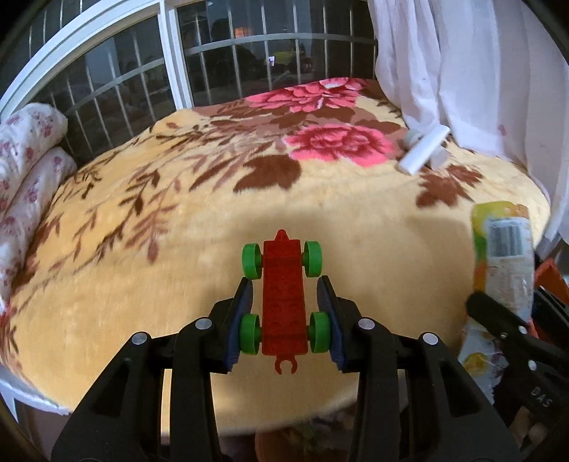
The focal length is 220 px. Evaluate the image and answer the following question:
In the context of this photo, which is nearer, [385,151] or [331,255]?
[331,255]

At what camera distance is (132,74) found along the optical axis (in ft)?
1.528

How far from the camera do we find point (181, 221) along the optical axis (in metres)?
0.255

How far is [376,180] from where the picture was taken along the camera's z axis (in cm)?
28.8

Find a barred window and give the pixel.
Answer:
[231, 64]

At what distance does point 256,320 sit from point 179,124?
0.597 m

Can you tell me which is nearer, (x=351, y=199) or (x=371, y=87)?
(x=351, y=199)

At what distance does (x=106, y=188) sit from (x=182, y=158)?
0.594ft

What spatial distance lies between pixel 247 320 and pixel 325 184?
0.235m

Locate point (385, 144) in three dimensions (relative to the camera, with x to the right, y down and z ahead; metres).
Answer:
(0.190, -0.165, 0.363)

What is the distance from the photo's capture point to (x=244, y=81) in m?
0.631

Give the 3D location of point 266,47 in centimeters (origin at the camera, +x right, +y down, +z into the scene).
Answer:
(-6.6, -62.8, 55.5)

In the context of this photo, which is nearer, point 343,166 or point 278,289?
point 278,289

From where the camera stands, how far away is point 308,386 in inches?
4.44

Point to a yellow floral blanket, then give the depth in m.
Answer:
(178, 249), 0.208 m

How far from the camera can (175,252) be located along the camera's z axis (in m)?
0.203

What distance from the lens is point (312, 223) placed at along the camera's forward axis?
219 millimetres

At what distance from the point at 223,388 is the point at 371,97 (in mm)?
729

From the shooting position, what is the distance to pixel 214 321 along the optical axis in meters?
0.081
